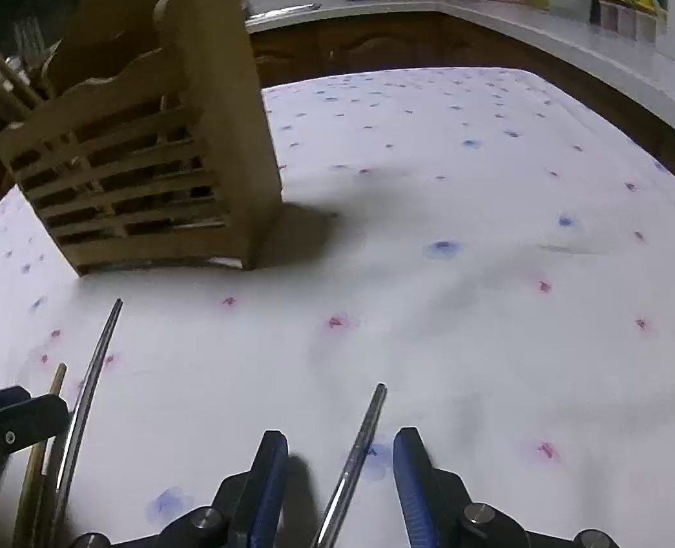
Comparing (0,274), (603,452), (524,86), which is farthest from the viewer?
(524,86)

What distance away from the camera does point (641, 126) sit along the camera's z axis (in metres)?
0.293

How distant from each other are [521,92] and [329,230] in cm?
29.4

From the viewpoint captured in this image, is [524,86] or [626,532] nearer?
[626,532]

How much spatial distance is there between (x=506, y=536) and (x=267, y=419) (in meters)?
0.094

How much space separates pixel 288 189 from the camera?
0.251 metres

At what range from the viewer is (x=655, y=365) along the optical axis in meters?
0.118

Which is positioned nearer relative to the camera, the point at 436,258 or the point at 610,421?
the point at 610,421

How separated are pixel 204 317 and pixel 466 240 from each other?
0.424 ft

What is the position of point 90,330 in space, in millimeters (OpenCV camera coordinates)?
(-134, 26, 185)

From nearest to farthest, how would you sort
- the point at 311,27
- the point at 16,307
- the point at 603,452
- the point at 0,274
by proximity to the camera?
the point at 603,452 < the point at 16,307 < the point at 0,274 < the point at 311,27

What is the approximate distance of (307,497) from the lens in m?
0.109

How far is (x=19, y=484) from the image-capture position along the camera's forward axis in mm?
119

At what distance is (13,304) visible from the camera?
0.223m

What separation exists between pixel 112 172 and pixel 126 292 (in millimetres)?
71

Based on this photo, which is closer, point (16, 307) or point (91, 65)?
point (91, 65)

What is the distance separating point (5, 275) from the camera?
0.262 metres

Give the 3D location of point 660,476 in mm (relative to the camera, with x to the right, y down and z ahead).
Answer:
(110, 62, 87)

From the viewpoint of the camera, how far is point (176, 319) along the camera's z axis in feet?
0.588

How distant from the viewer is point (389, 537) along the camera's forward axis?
96 millimetres

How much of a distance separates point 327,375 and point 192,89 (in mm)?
123

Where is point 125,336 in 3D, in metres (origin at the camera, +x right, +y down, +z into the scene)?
(-0.105, 0.028, 0.176)

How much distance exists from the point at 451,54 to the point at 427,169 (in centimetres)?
94.3
